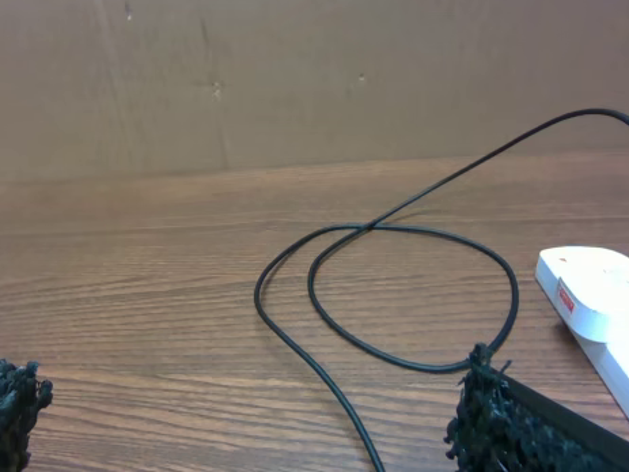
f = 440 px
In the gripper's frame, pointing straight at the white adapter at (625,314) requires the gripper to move down.
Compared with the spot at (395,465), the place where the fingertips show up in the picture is higher.
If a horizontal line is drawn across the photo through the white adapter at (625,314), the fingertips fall below it.
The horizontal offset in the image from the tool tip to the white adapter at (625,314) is 220 mm to the right.
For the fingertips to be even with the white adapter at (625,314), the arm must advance 143 mm.
